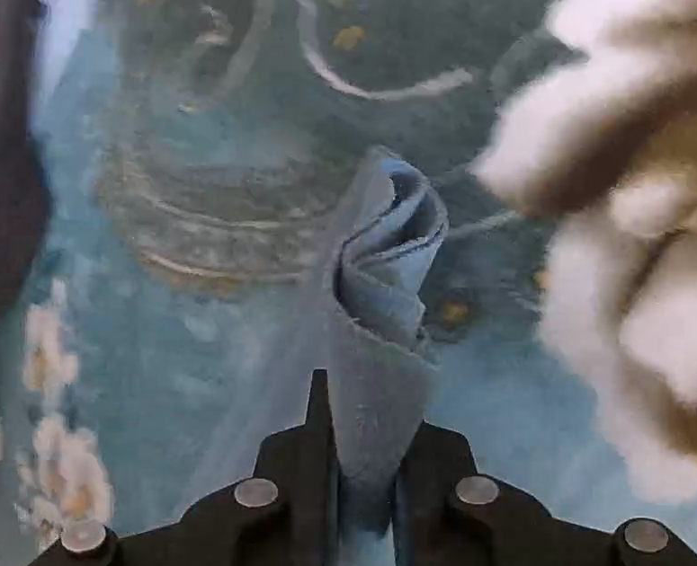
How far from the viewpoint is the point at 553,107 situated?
0.449 ft

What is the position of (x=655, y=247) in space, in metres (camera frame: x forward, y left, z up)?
(0.121, -0.075, 0.008)

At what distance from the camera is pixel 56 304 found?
30.5 cm

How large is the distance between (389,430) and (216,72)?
0.184 meters

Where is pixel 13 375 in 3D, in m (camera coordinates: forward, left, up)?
(0.355, 0.249, -0.073)

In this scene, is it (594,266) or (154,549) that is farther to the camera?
(594,266)

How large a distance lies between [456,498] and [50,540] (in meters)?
0.386

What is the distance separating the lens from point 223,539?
0.071 m

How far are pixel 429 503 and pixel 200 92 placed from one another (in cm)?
20.0

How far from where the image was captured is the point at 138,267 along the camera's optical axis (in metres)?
0.250

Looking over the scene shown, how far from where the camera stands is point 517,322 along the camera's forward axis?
0.471 ft

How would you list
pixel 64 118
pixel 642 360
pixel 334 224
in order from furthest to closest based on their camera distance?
pixel 64 118 > pixel 334 224 > pixel 642 360

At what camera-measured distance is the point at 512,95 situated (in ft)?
0.471

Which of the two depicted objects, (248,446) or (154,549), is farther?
(248,446)

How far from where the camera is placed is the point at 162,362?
23.9 centimetres

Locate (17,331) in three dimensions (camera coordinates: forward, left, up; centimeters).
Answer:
(34.6, 23.8, -3.8)

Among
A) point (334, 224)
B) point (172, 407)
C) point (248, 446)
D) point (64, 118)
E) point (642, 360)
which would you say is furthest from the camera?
point (64, 118)

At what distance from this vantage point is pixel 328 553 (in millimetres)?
76

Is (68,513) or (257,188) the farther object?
(68,513)

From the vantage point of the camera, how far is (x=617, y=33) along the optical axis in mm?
125

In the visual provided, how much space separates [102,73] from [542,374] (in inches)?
10.95

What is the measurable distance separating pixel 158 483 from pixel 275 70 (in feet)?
0.641

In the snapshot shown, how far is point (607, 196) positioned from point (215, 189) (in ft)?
0.493
